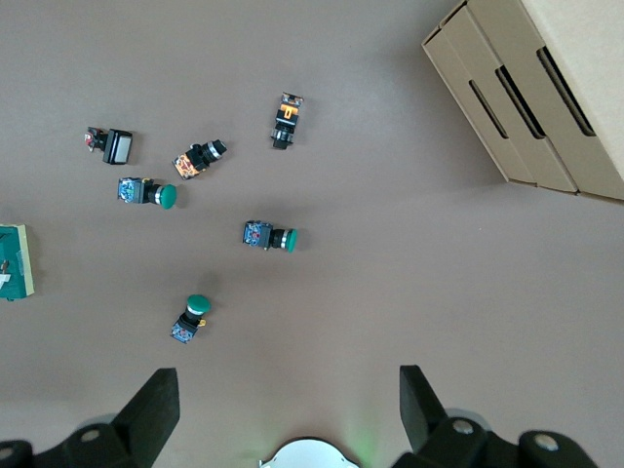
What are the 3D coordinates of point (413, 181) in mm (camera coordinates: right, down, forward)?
(150, -81, 569)

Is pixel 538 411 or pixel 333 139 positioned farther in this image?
pixel 538 411

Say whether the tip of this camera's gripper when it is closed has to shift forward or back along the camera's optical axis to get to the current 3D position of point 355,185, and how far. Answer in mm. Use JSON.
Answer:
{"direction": "forward", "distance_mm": 410}

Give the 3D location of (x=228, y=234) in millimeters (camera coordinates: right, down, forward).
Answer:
(-136, -2, 598)

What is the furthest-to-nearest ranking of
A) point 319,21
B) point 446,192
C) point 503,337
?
point 503,337
point 446,192
point 319,21

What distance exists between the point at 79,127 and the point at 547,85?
610mm

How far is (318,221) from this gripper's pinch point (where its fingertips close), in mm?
433

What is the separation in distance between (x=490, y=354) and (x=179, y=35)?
0.696 metres

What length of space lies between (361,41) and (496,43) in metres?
0.219

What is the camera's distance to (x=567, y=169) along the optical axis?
1.267 feet

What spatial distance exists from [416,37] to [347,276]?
0.363 metres

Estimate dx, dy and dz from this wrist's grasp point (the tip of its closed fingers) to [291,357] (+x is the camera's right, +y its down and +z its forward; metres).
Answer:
(-0.029, 0.149, 0.483)

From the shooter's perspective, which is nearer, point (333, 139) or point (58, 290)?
point (333, 139)

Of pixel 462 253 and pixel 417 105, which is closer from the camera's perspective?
pixel 417 105

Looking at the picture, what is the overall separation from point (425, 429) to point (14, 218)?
72.0 centimetres

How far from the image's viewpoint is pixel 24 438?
703 mm

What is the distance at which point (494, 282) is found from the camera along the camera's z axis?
60.3cm

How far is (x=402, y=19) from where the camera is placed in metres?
0.517

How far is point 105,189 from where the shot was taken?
588 millimetres

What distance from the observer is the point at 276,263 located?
0.607 meters

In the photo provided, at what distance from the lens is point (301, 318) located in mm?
629

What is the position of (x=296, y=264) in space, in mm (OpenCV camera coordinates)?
(-28, 47, 607)

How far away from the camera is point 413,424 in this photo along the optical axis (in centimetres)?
12.8

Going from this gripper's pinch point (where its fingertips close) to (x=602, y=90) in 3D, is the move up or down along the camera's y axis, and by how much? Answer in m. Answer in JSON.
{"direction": "up", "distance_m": 0.177}

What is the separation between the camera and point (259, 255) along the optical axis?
605mm

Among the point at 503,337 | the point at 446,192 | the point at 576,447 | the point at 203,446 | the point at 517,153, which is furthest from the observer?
the point at 203,446

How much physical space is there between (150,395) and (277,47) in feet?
1.692
